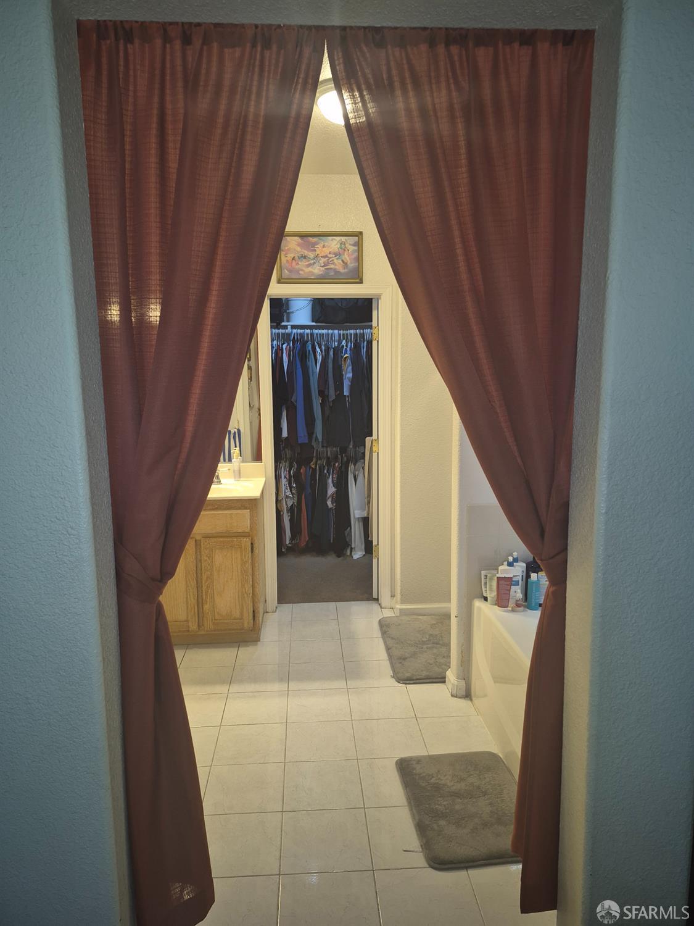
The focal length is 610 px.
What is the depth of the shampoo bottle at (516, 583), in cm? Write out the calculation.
Edges: (512, 554), (520, 606)
Physical span ~ 24.4 cm
Apparent span = sqrt((520 - 512)**2 + (606 - 554)**2) = 53 px
Depth = focal length * physical span / apparent span = 610 * 24.4 / 53 = 280.8 cm
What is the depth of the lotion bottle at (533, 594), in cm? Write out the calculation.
Edges: (533, 573), (533, 610)
Physical span ~ 17.0 cm
Apparent span = 610 - 573 = 37 px
Depth = focal length * physical span / apparent span = 610 * 17.0 / 37 = 280.3 cm
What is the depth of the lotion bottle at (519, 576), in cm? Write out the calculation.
Edges: (513, 553), (524, 601)
Physical span ~ 23.0 cm
Apparent span = sqrt((524 - 513)**2 + (601 - 553)**2) = 49 px
Depth = focal length * physical span / apparent span = 610 * 23.0 / 49 = 286.3 cm
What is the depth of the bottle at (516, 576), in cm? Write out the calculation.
Edges: (512, 553), (520, 606)
Physical span ~ 24.6 cm
Apparent span = sqrt((520 - 512)**2 + (606 - 553)**2) = 54 px
Depth = focal length * physical span / apparent span = 610 * 24.6 / 54 = 277.9 cm
